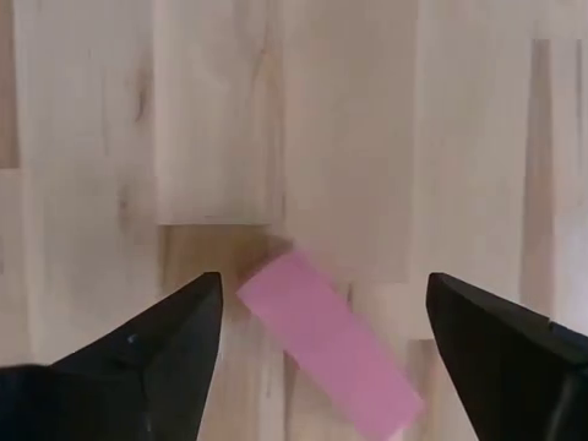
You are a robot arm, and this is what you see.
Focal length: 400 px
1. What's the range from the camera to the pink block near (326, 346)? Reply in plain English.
Looks like 136 mm.
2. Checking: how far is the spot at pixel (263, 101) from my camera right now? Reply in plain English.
138 mm, roughly.
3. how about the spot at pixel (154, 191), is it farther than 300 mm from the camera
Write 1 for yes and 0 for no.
0
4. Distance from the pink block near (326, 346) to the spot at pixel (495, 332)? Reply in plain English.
Roughly 70 mm.
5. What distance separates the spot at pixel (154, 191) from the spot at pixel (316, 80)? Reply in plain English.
Around 68 mm.
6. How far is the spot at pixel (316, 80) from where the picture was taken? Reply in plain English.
Around 138 mm.
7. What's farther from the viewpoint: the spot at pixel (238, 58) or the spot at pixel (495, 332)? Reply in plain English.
Probably the spot at pixel (238, 58).
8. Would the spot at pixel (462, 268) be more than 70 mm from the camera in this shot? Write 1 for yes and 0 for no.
1
